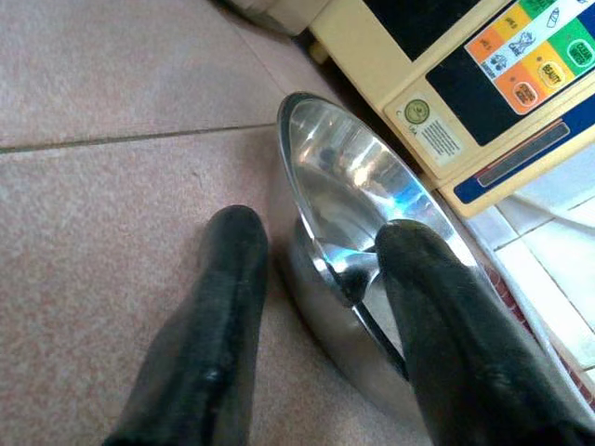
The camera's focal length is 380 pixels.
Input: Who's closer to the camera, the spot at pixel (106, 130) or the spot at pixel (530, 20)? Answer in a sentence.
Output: Of the spot at pixel (106, 130) and the spot at pixel (530, 20), the camera is closer to the spot at pixel (106, 130).
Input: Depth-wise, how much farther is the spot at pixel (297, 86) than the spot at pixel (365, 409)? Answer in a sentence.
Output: Depth-wise, the spot at pixel (297, 86) exceeds the spot at pixel (365, 409) by 13.6 centimeters.
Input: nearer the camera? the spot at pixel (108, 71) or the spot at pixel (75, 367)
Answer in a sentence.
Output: Of the spot at pixel (108, 71) and the spot at pixel (75, 367), nearest the camera position is the spot at pixel (75, 367).
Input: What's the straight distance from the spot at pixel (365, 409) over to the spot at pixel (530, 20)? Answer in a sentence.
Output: Measured point to point, the spot at pixel (365, 409) and the spot at pixel (530, 20) are 27.1 centimeters apart.
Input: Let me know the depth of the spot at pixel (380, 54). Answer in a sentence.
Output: From where the picture was taken, the spot at pixel (380, 54) is about 28.7 centimeters away.
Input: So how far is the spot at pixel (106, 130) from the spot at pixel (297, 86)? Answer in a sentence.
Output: As the crow flies, the spot at pixel (106, 130) to the spot at pixel (297, 86) is 17.1 centimeters.
